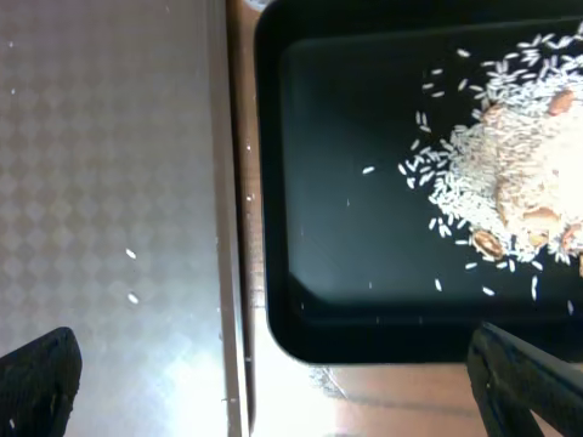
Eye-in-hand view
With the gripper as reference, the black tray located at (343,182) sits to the right.
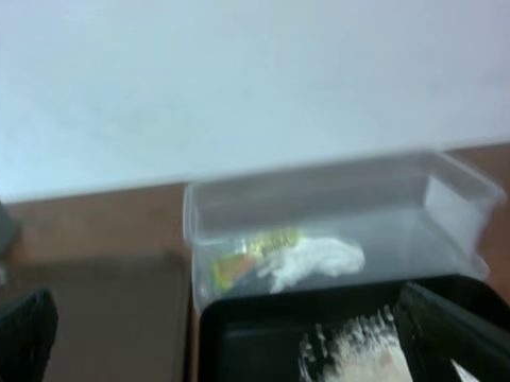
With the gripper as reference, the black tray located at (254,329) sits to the right.
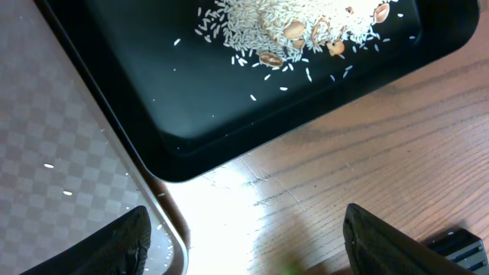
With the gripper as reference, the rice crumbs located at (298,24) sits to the right.
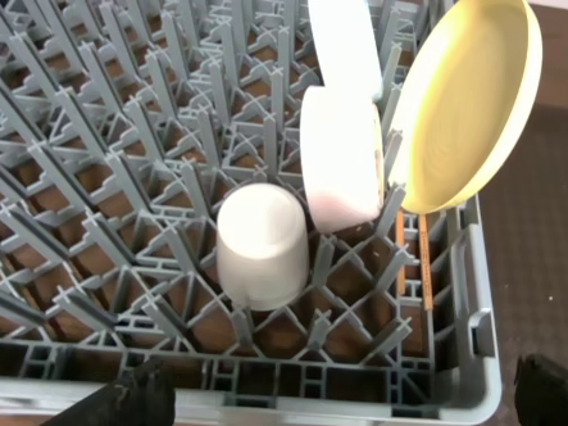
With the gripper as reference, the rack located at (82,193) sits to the left.
